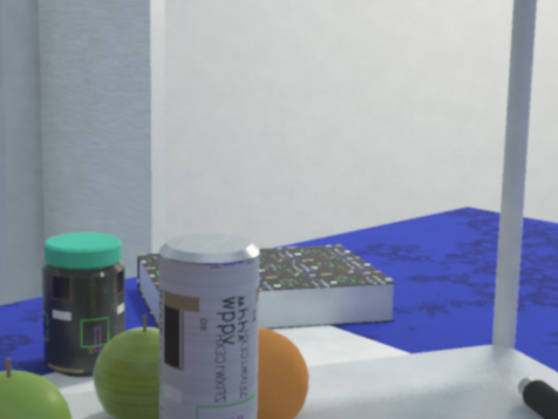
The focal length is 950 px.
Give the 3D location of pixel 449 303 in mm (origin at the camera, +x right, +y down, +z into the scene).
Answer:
(156, 86, 897)

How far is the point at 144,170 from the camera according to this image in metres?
1.72

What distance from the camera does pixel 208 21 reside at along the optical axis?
286.3 cm

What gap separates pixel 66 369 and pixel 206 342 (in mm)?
235

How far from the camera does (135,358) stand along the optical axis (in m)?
0.56

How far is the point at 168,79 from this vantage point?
2.90 m

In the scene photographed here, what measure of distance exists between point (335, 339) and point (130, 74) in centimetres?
104.0

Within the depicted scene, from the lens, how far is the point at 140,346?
57.0cm

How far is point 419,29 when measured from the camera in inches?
113.64

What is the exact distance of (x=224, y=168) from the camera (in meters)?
2.96

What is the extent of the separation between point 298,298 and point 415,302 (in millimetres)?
140

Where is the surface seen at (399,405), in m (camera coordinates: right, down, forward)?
(0.078, 0.129, 0.638)

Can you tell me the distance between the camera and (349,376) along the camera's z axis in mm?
686

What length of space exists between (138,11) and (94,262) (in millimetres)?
1082
